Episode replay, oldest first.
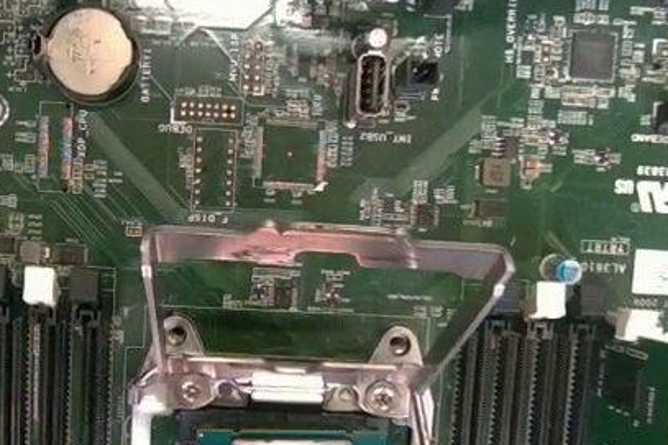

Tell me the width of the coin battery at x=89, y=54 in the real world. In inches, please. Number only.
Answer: 0.8
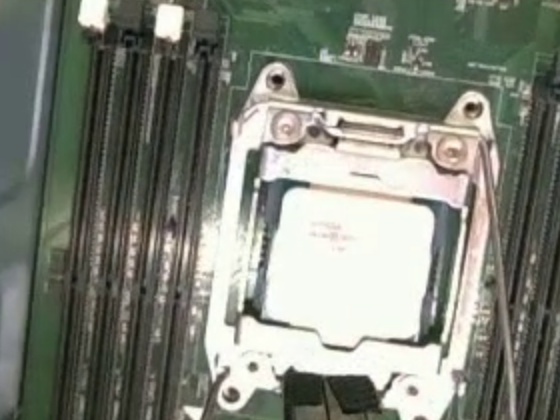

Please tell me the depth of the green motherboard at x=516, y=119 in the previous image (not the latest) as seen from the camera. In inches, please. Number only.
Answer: 6.4
